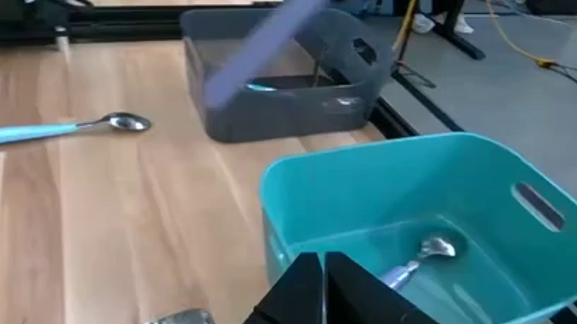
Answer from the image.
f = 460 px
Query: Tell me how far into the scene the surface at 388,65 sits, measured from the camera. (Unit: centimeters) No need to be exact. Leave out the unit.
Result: 47
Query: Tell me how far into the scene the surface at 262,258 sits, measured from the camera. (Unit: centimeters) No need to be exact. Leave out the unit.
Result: 34
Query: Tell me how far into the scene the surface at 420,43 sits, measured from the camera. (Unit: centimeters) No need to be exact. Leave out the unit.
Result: 310
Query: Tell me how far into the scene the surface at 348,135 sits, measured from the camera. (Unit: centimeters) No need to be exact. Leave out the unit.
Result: 48
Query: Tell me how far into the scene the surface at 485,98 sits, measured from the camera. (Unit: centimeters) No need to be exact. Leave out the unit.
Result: 256
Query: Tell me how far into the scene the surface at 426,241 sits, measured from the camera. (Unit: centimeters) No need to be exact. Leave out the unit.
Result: 36
